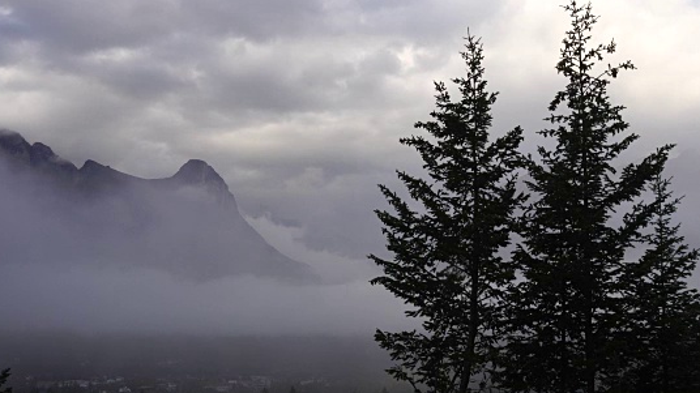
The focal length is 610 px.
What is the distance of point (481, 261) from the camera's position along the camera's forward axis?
1927 centimetres

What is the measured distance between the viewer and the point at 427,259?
1980 cm

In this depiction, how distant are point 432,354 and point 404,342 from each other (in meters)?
0.99

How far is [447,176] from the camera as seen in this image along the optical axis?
2011cm

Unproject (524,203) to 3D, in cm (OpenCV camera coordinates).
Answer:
(567, 21, 1974)

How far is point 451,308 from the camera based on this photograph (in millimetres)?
19715

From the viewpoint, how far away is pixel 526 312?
19.2m

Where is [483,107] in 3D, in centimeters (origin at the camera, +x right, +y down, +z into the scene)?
(447, -296, 2022)

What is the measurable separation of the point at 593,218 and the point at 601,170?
5.66 ft

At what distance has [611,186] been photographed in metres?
19.3

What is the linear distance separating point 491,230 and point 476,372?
449 cm

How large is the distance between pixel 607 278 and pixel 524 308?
8.91ft

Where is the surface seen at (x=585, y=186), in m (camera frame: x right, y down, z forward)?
(7.45, -0.33, 19.12)

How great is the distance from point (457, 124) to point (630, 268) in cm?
694

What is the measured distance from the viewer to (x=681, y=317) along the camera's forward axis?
800 inches

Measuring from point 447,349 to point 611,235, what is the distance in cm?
633

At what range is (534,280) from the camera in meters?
18.8

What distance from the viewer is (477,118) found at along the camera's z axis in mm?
20312
